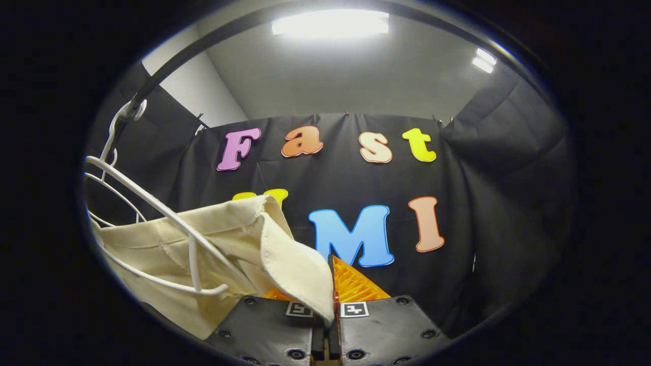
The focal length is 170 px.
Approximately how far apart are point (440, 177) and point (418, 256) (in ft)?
1.577

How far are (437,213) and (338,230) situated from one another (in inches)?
18.97

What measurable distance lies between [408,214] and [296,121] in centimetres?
90.4

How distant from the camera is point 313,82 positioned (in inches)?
71.22

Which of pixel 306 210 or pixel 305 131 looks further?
pixel 305 131

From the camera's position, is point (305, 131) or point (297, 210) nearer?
point (297, 210)

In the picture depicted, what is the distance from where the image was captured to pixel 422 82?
5.125 ft

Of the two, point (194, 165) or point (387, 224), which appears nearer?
point (387, 224)

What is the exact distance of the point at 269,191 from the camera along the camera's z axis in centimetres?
73.7

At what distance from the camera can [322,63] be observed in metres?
1.511

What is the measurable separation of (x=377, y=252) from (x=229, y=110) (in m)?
2.643

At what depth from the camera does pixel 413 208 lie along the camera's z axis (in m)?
0.655

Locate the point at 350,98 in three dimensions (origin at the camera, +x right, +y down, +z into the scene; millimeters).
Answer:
(345, -1492, 2093)

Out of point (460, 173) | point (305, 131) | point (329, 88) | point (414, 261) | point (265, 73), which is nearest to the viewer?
point (414, 261)

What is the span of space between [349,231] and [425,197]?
0.406 m

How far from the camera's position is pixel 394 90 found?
6.038 feet

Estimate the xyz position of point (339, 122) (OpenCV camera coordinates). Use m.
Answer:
(0.079, -0.464, 0.956)

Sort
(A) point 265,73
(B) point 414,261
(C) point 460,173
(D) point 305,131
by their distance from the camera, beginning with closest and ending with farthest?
(B) point 414,261 < (C) point 460,173 < (D) point 305,131 < (A) point 265,73

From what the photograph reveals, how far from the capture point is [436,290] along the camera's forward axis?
0.469m

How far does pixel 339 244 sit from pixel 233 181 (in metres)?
0.628

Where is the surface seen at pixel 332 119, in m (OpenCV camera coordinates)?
(0.034, -0.492, 0.972)

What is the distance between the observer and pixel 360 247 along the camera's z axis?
0.597m

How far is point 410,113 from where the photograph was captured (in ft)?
7.255
